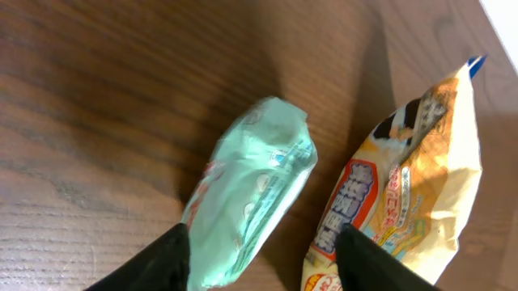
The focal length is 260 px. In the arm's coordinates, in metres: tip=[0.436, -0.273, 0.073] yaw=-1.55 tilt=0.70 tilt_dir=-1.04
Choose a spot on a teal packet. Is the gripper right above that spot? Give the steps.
Teal packet: at (263, 160)
Where the gripper would land: (216, 210)
Error right in the image ≈ 0.022 m
Error up in the image ≈ 0.023 m
Image right, in the arm's axes = (cos(yaw), sin(yaw)) = (cos(-1.55), sin(-1.55)) = (0.021, -1.000)
Image up, in the arm's axes = (-sin(yaw), cos(yaw)) = (1.000, 0.021)
Move = error right × image right + error up × image up = 0.022 × (0.021, -1.000) + 0.023 × (1.000, 0.021) = (0.023, -0.022) m
New position = tip + move = (0.436, -0.273) + (0.023, -0.022) = (0.459, -0.295) m
Length of the move = √(0.023² + (-0.022)²) = 0.032 m
Lined up (within 0.02 m)? 0.032 ≥ 0.02, so no
